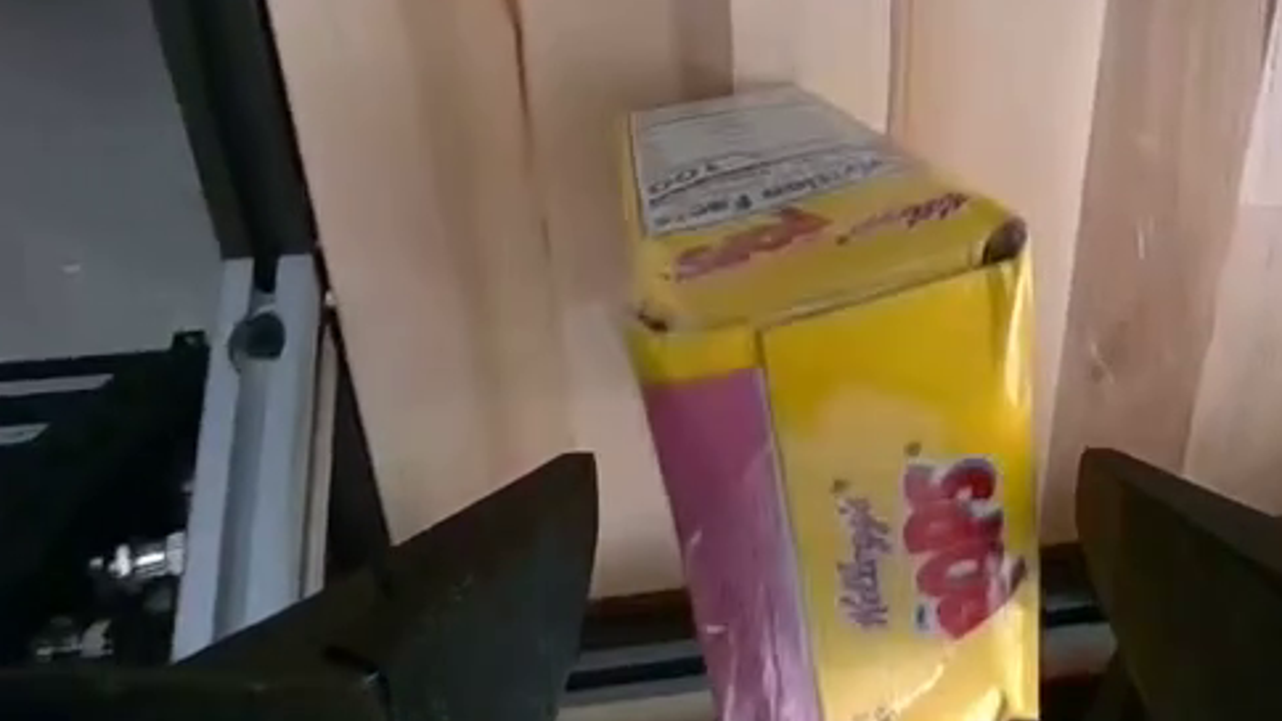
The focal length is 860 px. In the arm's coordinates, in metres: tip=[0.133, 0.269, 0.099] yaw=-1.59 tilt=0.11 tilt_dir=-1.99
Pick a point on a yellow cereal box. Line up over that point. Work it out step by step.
Yellow cereal box: at (830, 430)
Going straight down, the gripper lands at: (851, 484)
Offset right in the picture ≈ -0.005 m
Offset up in the picture ≈ 0.016 m
Picture right, in the arm's axes = (cos(yaw), sin(yaw)) = (cos(-1.59), sin(-1.59)) = (-0.019, -1.000)
Picture up, in the arm's axes = (-sin(yaw), cos(yaw)) = (1.000, -0.019)
Move = offset right × picture right + offset up × picture up = -0.005 × (-0.019, -1.000) + 0.016 × (1.000, -0.019) = (0.016, 0.005) m
New position = tip + move = (0.133, 0.269) + (0.016, 0.005) = (0.149, 0.274) m
Length of the move = √(0.016² + 0.005²) = 0.017 m
Lined up to begin with (within 0.02 m)? 0.017 < 0.02, so yes
